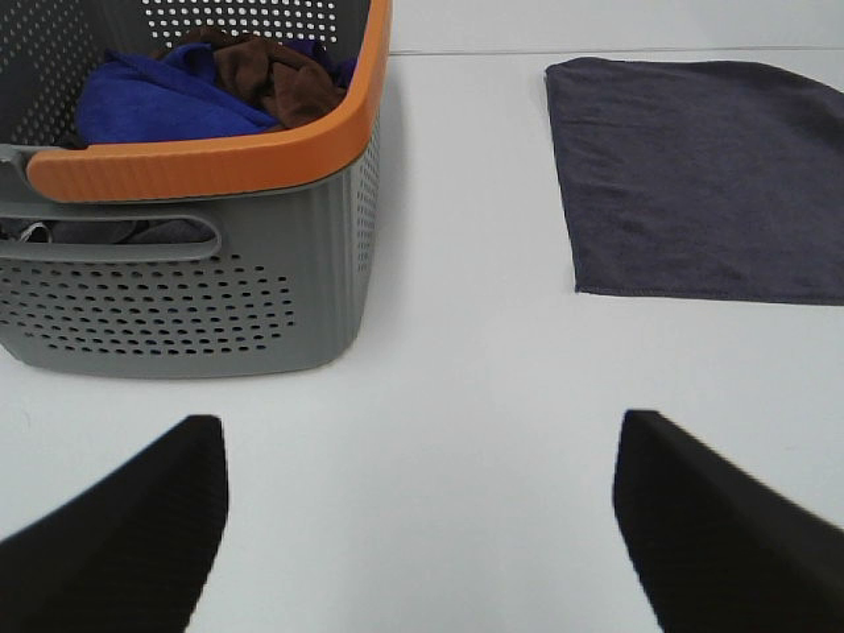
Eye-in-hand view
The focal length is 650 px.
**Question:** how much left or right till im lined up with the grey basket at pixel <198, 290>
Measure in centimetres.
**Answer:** 11.5 cm left.

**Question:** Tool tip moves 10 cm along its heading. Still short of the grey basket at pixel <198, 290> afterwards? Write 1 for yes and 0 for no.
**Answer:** 1

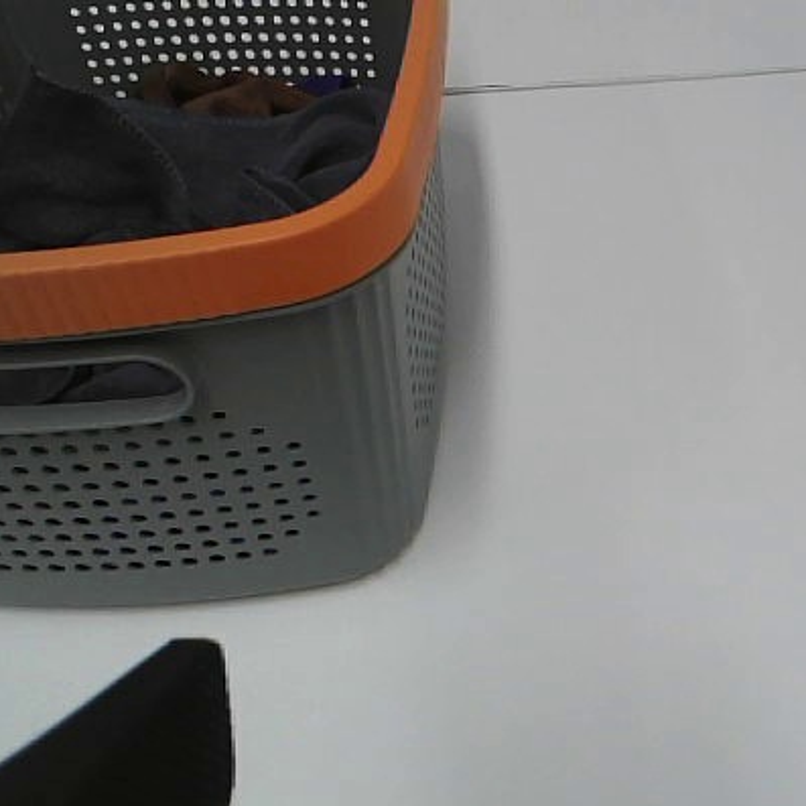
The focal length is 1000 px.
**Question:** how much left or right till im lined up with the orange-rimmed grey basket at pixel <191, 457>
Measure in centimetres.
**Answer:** 11.3 cm left.

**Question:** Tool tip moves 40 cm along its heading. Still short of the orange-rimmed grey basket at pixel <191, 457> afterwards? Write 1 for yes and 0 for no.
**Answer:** 0

